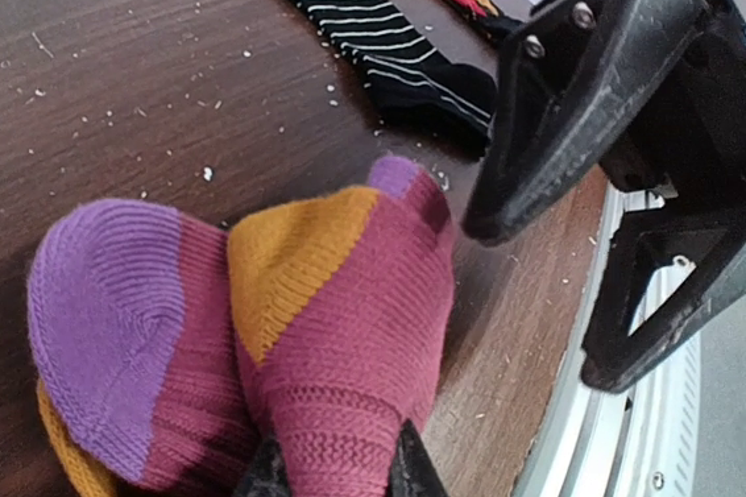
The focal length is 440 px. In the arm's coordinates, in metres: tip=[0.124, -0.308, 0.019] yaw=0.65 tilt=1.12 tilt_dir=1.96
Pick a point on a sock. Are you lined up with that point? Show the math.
Sock: pixel (343, 277)
Going straight down, the gripper lands at: (303, 446)
Gap right in the image ≈ -0.011 m, after correcting for the viewing angle (in raw pixels, the point is right of the landing spot)
Gap up in the image ≈ 0.030 m
Image right, in the arm's axes = (cos(yaw), sin(yaw)) = (cos(0.65), sin(0.65)) = (0.796, 0.605)
Image up, in the arm's axes = (-sin(yaw), cos(yaw)) = (-0.605, 0.796)
Move = gap right × image right + gap up × image up = -0.011 × (0.796, 0.605) + 0.030 × (-0.605, 0.796) = (-0.027, 0.017) m
Target = tip + move = (0.124, -0.308) + (-0.027, 0.017) = (0.097, -0.291) m
Length of the move = √((-0.027)² + 0.017²) = 0.032 m
Lined up (within 0.02 m)? 0.032 ≥ 0.02, so no
